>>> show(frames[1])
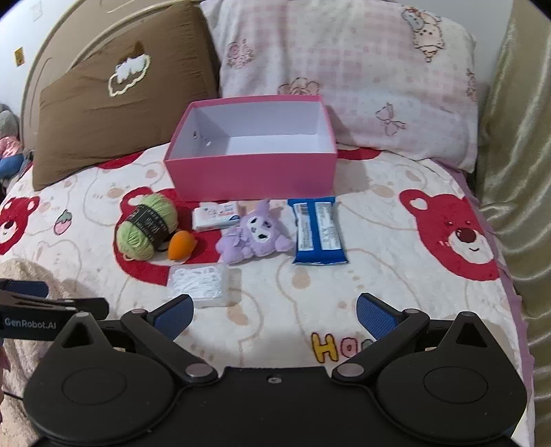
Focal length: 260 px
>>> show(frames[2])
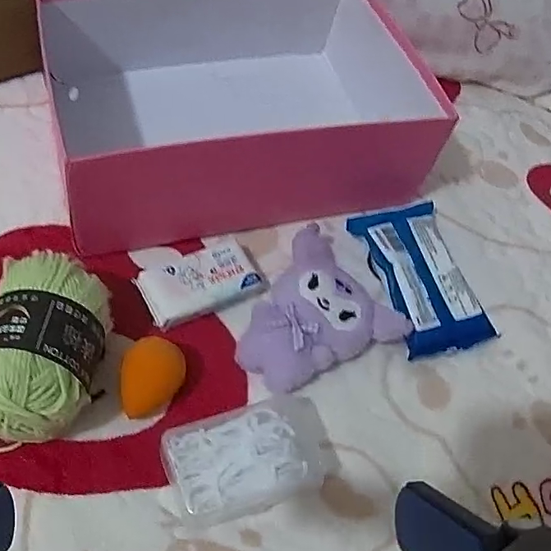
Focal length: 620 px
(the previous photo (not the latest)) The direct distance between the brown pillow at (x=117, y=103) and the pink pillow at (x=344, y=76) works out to 55.3 centimeters.
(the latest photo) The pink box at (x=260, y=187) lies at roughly 42.6 centimeters from the camera.
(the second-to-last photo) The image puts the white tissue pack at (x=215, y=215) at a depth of 43.5 centimeters.
